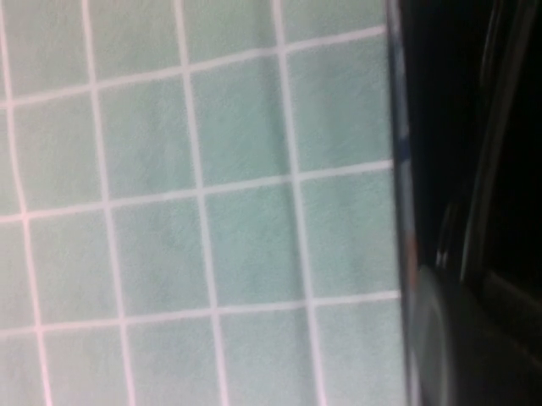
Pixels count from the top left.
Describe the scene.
A pale green surface with a grid of whitish-pink lines fills most of the view. Along the right side is a dark, shadowy area with a narrow edge running beside the grid, and a blurry grey shape sits at the lower right.

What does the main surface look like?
It is a pale green surface with light lines crossing to form a grid.

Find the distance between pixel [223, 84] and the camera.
20.0 centimetres.

